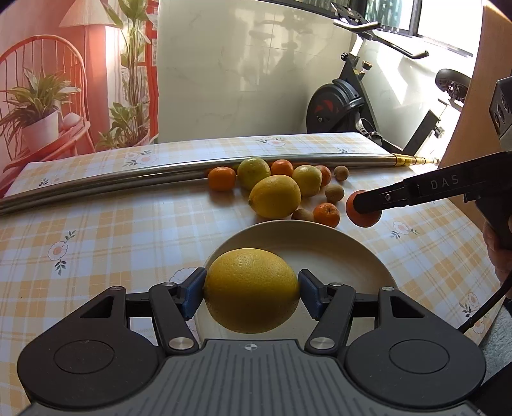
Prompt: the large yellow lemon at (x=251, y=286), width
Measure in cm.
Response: Approx. 5.2 cm

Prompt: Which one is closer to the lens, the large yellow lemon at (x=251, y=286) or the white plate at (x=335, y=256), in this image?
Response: The large yellow lemon

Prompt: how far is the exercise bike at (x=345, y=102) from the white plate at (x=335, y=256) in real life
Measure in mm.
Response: Approx. 1160 mm

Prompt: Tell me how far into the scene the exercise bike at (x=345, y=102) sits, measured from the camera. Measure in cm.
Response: Approx. 111.8 cm

